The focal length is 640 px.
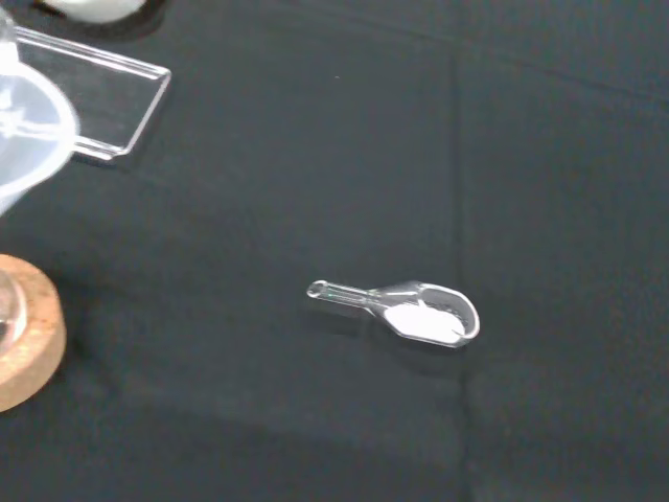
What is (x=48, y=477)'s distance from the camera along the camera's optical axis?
0.300 m

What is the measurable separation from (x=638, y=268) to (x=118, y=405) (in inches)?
14.68

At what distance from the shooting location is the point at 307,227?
42.8 centimetres

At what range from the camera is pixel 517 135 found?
54.2cm

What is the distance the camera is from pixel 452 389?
37.8 cm

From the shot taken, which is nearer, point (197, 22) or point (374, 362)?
point (374, 362)

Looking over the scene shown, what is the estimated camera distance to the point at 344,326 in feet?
1.269

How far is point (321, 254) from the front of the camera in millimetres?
416

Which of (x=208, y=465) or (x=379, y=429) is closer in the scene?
(x=208, y=465)

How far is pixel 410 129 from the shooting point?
1.689 feet

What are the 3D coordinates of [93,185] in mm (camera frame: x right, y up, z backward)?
(-155, 42, -408)

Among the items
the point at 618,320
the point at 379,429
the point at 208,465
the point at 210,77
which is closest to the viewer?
the point at 208,465

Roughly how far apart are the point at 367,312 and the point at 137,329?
13.6 cm

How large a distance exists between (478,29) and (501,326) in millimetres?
344

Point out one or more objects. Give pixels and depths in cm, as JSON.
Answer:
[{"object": "tabletop", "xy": [522, 126], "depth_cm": 55.2}]

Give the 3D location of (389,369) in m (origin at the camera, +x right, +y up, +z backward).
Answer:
(0.031, -0.069, -0.376)

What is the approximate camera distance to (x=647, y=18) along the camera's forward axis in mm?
728

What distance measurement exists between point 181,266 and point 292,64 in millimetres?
225
